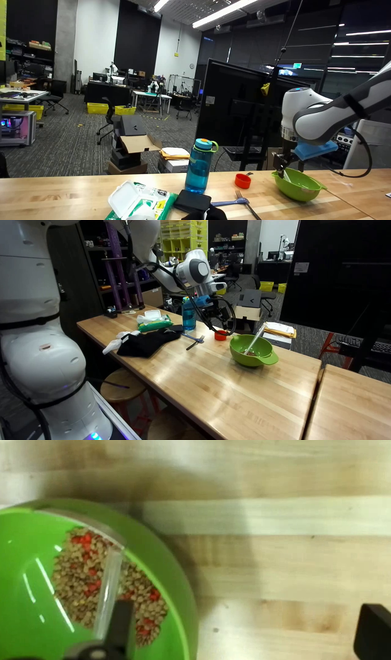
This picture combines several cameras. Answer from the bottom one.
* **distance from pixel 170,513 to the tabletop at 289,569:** 9.8 centimeters.
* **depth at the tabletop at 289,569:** 30.6 centimeters.
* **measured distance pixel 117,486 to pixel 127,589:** 8.4 centimeters.
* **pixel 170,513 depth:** 31.5 centimeters.
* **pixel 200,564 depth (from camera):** 32.4 centimeters.
